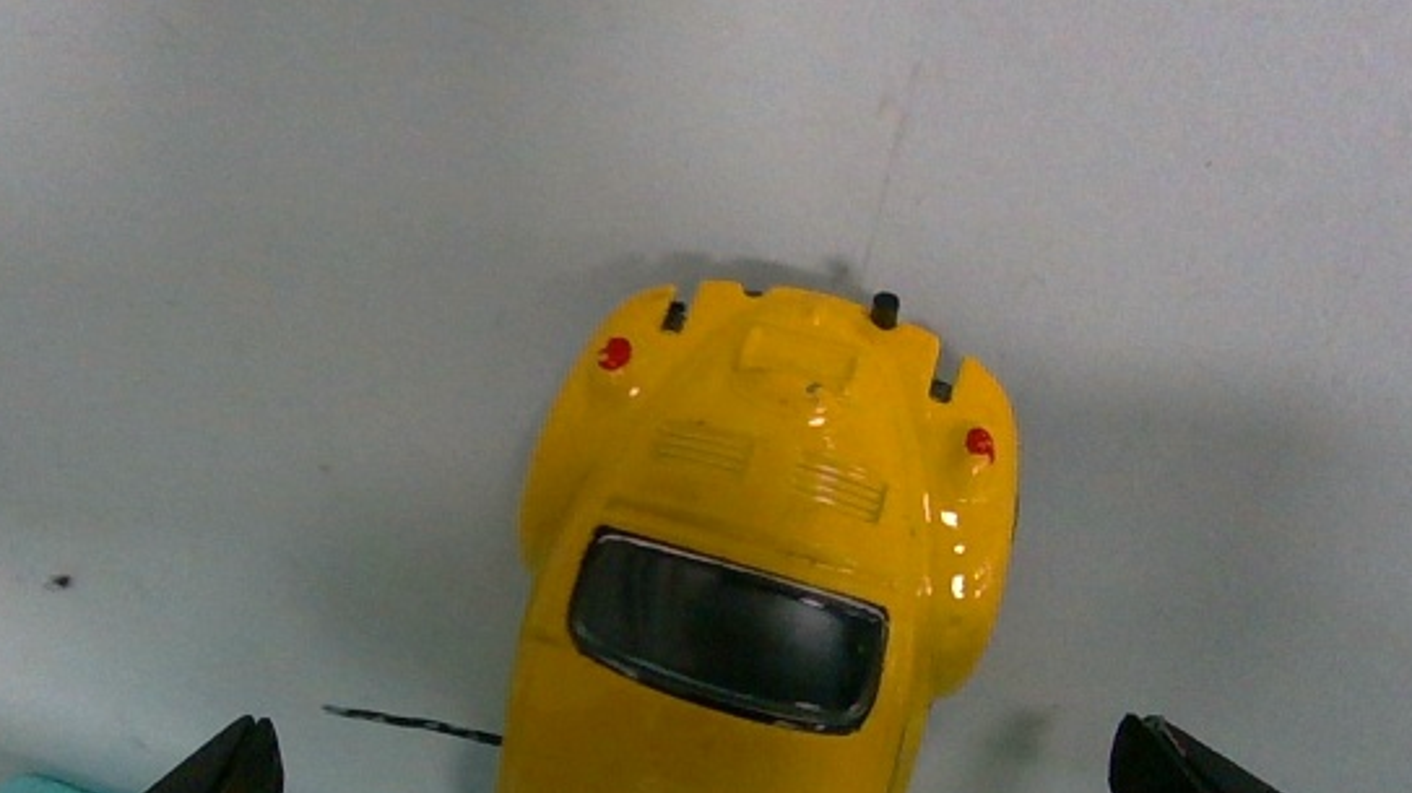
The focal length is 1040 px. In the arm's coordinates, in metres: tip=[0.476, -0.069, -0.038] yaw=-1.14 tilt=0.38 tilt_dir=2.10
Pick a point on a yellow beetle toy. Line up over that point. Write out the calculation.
Yellow beetle toy: pixel (742, 729)
Where the gripper would land: (677, 724)
Gap right in the picture ≈ 0.008 m
Gap up in the picture ≈ 0.010 m
Picture right, in the arm's axes = (cos(yaw), sin(yaw)) = (cos(-1.14), sin(-1.14)) = (0.418, -0.909)
Picture up, in the arm's axes = (-sin(yaw), cos(yaw)) = (0.909, 0.418)
Move = gap right × picture right + gap up × picture up = 0.008 × (0.418, -0.909) + 0.010 × (0.909, 0.418) = (0.012, -0.003) m
Goal = tip + move = (0.476, -0.069) + (0.012, -0.003) = (0.488, -0.072) m
Length of the move = √(0.012² + (-0.003)²) = 0.012 m
Lined up before moving (within 0.02 m)? 0.012 < 0.02, so yes
